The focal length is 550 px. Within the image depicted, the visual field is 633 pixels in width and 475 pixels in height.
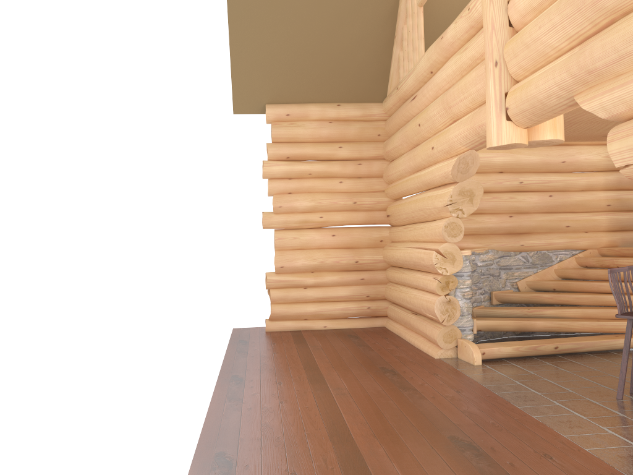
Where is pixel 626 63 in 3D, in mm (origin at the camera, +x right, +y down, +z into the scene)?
(2100, -1179, 3713)

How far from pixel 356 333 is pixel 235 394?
4.27 meters

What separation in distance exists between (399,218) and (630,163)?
643 centimetres

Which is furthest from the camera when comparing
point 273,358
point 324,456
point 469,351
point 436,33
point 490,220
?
point 436,33

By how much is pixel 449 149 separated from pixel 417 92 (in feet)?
5.98

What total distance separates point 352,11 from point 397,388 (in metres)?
6.63

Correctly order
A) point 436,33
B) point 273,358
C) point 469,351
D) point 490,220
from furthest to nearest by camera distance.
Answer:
point 436,33 → point 490,220 → point 273,358 → point 469,351

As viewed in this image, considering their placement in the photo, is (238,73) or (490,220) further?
(238,73)

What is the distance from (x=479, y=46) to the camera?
20.2 feet

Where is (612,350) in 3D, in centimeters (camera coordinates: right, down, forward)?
(424, 163, 786)

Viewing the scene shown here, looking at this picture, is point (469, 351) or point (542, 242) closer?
point (469, 351)

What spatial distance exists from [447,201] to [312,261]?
3.77 m

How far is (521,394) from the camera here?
19.1ft

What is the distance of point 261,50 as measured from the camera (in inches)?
390

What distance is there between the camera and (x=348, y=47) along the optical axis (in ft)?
32.9

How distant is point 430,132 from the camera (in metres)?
8.04

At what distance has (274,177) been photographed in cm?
1055

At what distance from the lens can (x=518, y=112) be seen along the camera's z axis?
5.22 m

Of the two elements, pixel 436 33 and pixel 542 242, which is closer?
pixel 542 242

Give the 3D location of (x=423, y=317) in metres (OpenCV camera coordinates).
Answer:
(1.70, 1.27, 8.71)

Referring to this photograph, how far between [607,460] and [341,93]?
318 inches

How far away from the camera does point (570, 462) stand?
4045 mm

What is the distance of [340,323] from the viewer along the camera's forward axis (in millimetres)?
10664
